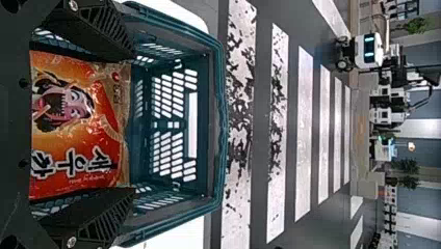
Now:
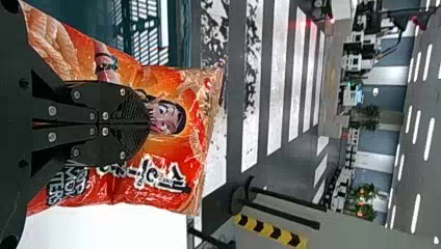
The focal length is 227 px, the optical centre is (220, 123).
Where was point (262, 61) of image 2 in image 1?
[288, 119]
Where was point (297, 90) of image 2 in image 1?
[325, 147]
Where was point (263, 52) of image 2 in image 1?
[289, 109]
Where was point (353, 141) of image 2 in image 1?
[390, 200]
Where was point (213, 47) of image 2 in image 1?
[238, 107]
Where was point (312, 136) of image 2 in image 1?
[344, 196]
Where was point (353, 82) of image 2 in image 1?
[384, 136]
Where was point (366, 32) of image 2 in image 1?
[393, 86]
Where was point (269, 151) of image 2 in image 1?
[298, 216]
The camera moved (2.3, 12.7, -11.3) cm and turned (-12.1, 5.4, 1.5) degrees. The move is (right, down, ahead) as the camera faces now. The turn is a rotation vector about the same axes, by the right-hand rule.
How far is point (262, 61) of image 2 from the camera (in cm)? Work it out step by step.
Same point in image 1: (288, 119)
Lens distortion: small
With the camera's turn undone = (288, 119) rotated by (12.1, -5.4, -1.5) degrees = (266, 69)
Shift in y = 69 - 61 = 8 px, too small to triangulate
Depth by eye ≈ 273.8 cm
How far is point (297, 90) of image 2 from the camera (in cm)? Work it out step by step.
Same point in image 1: (325, 147)
Lens distortion: small
With the camera's turn undone = (325, 147) rotated by (12.1, -5.4, -1.5) degrees = (300, 96)
Shift in y = 96 - 90 = 6 px, too small to triangulate
Depth by eye ≈ 407.6 cm
